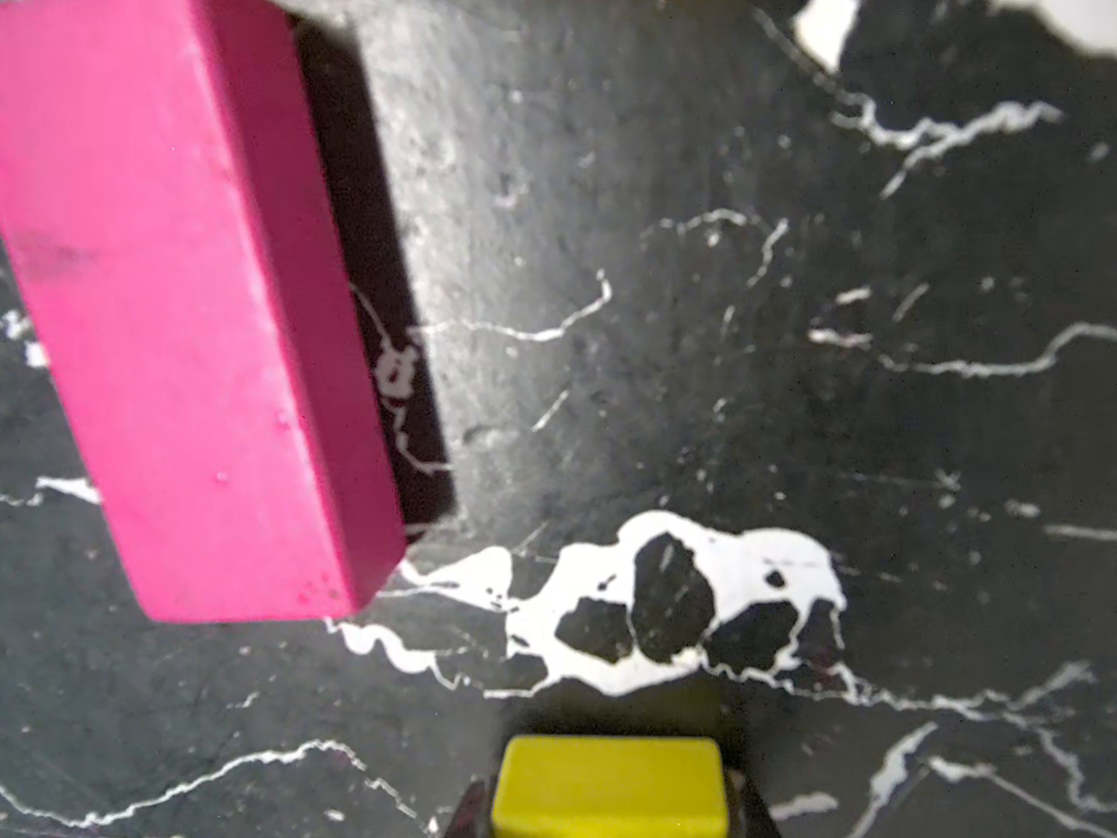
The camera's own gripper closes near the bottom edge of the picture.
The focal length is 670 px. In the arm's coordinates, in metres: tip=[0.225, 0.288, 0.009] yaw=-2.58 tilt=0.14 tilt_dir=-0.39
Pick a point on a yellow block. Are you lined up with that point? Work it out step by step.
Yellow block: at (609, 820)
Where the gripper would land: (625, 814)
Offset right in the image ≈ -0.001 m
Offset up in the image ≈ 0.014 m
Image right, in the arm's axes = (cos(yaw), sin(yaw)) = (cos(-2.58), sin(-2.58)) = (-0.846, -0.533)
Image up, in the arm's axes = (-sin(yaw), cos(yaw)) = (0.533, -0.846)
Move = offset right * image right + offset up * image up = -0.001 * (-0.846, -0.533) + 0.014 * (0.533, -0.846) = (0.008, -0.011) m
New position = tip + move = (0.225, 0.288) + (0.008, -0.011) = (0.233, 0.277) m
Distance to move = sqrt(0.008^2 + (-0.011)^2) = 0.014 m
Lined up (within 0.02 m)? 0.014 < 0.02, so yes
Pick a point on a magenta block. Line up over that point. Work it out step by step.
Magenta block: at (167, 292)
Where the gripper would land: (625, 814)
Offset right in the image ≈ -0.044 m
Offset up in the image ≈ 0.069 m
Image right, in the arm's axes = (cos(yaw), sin(yaw)) = (cos(-2.58), sin(-2.58)) = (-0.846, -0.533)
Image up, in the arm's axes = (-sin(yaw), cos(yaw)) = (0.533, -0.846)
Move = offset right * image right + offset up * image up = -0.044 * (-0.846, -0.533) + 0.069 * (0.533, -0.846) = (0.074, -0.035) m
New position = tip + move = (0.225, 0.288) + (0.074, -0.035) = (0.299, 0.253) m
Distance to move = sqrt(0.074^2 + (-0.035)^2) = 0.082 m
Lined up to begin with (within 0.02 m)? 0.082 >= 0.02, so no
